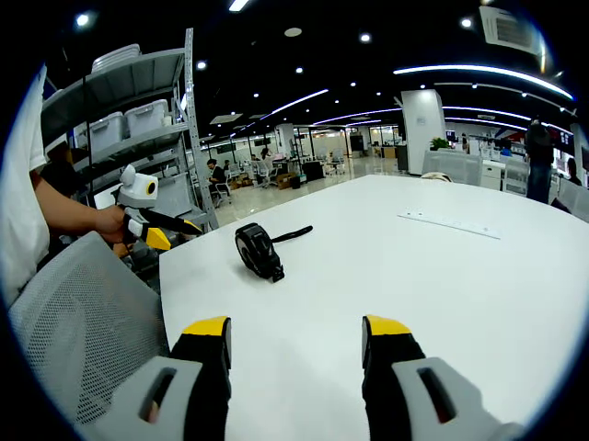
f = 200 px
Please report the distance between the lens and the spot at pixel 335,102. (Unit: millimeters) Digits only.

4976

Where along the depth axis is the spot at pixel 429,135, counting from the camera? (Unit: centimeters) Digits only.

378.6

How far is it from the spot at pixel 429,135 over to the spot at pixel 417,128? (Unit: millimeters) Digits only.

384

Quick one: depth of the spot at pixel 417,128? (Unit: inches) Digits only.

155.5

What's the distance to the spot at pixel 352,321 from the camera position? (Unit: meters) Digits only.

0.213

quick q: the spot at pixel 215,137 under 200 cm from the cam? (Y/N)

N

